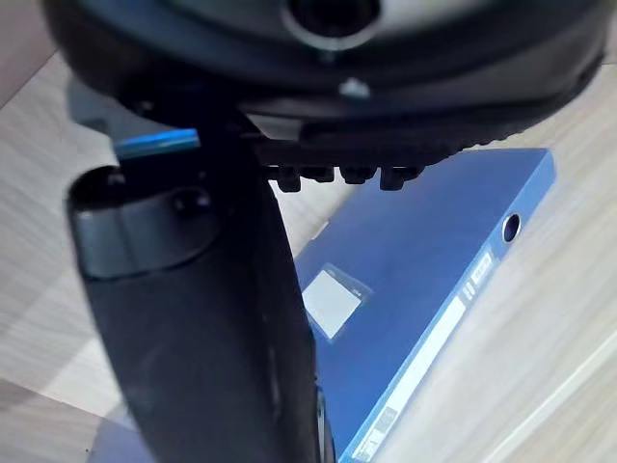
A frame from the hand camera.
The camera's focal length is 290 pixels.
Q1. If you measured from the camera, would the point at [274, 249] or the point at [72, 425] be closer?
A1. the point at [274, 249]

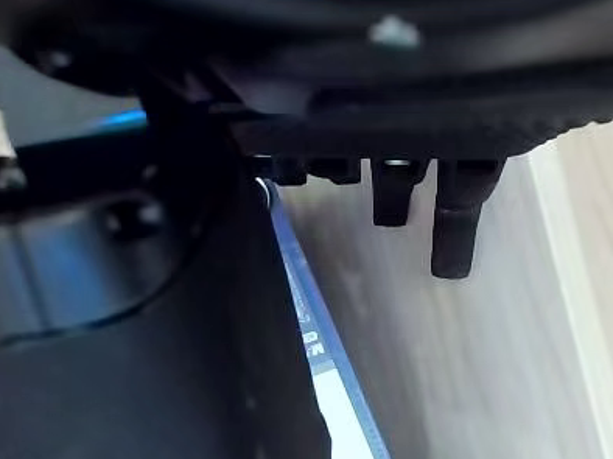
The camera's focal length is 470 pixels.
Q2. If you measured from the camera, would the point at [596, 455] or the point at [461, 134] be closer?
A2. the point at [461, 134]

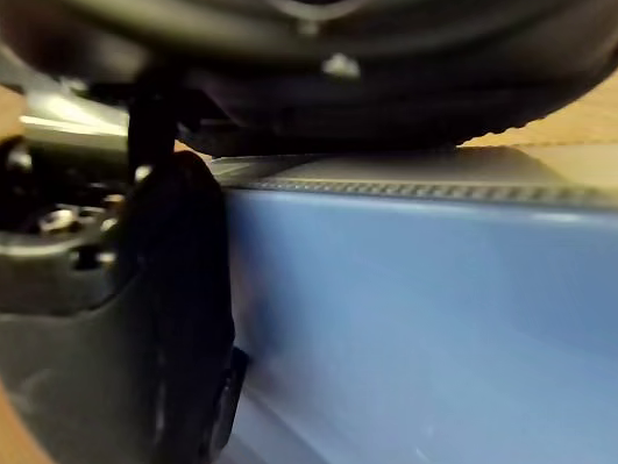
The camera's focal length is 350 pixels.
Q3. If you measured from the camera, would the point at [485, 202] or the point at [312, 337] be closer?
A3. the point at [485, 202]

